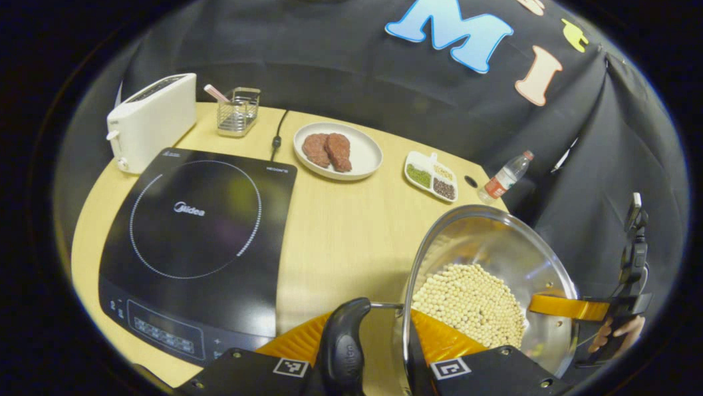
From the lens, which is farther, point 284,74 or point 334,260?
point 284,74

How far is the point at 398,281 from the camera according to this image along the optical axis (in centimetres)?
31.3

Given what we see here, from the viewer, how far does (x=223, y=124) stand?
0.402m

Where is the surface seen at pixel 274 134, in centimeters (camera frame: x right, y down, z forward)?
(-19.4, -17.9, 48.6)

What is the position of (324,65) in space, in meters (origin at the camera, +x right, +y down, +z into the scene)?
(-0.090, -0.437, 0.504)

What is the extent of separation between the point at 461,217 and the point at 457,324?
4.88 inches

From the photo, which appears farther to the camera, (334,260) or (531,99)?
(531,99)

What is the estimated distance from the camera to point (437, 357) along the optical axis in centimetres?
6.2

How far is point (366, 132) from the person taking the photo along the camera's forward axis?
0.628m

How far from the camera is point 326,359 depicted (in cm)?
6.6

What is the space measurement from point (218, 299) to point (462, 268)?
0.278m

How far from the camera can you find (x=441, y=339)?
3.04 inches

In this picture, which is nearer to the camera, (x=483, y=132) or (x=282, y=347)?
(x=282, y=347)

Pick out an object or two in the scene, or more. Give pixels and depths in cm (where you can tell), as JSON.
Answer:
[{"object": "white toaster", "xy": [150, 121]}, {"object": "black induction cooktop", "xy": [193, 231], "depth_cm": 21.1}, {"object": "steel pot", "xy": [489, 258], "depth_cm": 21.7}, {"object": "plate", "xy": [363, 162], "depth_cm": 49.8}, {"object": "water bottle", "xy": [505, 178]}, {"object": "wire rack", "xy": [238, 111]}]

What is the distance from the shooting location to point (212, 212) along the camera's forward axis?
0.787ft

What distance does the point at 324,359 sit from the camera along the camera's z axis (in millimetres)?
67

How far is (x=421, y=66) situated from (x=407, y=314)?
0.693m

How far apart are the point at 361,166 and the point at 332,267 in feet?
0.902
